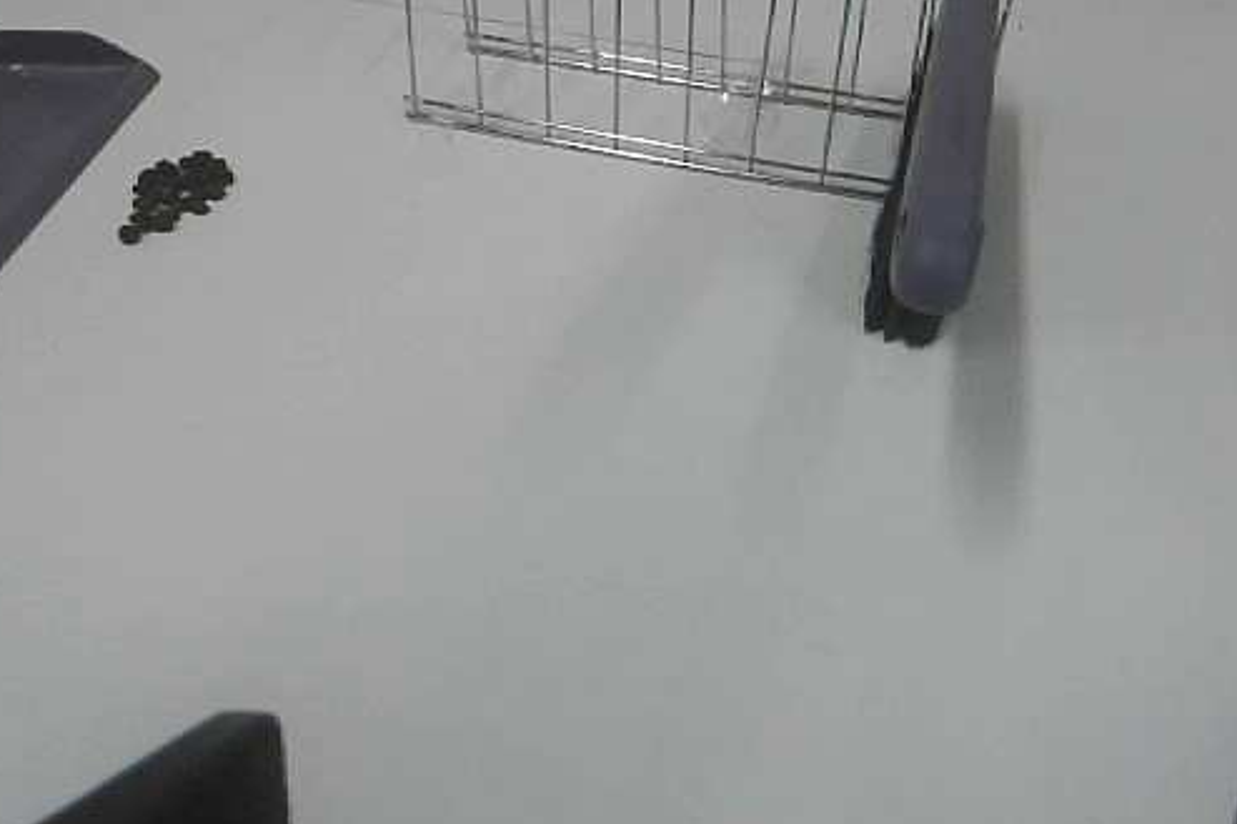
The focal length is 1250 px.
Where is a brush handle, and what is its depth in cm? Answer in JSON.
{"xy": [945, 184], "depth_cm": 40.8}
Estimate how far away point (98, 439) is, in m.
0.48
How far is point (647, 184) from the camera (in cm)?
63.9
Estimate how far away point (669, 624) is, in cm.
44.5
